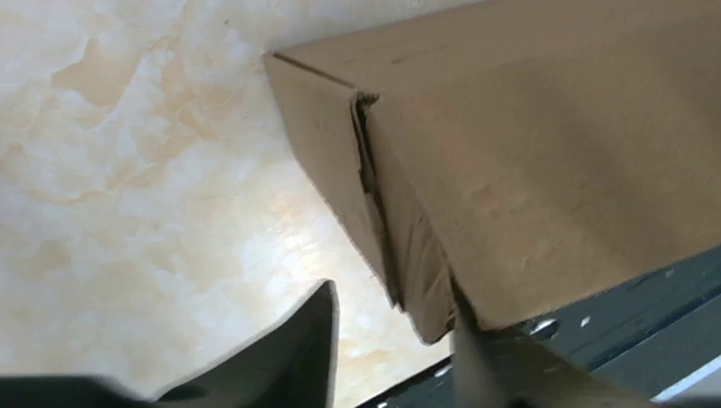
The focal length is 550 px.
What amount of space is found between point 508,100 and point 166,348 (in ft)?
0.86

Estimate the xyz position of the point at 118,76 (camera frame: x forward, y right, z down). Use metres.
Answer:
(0.284, -0.122, -0.064)

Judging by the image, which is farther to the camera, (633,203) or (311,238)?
(311,238)

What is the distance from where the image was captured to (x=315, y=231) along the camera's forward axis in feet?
1.06

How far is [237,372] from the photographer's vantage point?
0.09 metres

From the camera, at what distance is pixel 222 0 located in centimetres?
28.8

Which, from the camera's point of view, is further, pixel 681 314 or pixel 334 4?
pixel 681 314

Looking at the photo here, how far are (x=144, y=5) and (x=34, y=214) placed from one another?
0.393 ft

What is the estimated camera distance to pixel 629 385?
1.307 feet

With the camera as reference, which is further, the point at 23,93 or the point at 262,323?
the point at 262,323

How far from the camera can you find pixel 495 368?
8.4 cm

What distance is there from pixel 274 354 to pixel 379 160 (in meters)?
0.06

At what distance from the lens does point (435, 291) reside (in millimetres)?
124

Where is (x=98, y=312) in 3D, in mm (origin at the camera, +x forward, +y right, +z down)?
(304, -143, 60)

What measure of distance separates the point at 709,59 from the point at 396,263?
0.10 m

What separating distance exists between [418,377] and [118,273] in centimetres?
19.6

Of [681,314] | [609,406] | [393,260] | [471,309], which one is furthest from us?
[681,314]

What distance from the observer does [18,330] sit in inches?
11.66

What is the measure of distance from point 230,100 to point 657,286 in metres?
0.33

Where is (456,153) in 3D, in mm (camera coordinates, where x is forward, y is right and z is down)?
(126, 22, -12)

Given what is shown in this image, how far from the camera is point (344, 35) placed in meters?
0.29

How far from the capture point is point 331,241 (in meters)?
0.33

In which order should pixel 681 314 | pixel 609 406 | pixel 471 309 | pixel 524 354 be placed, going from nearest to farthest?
pixel 609 406
pixel 524 354
pixel 471 309
pixel 681 314
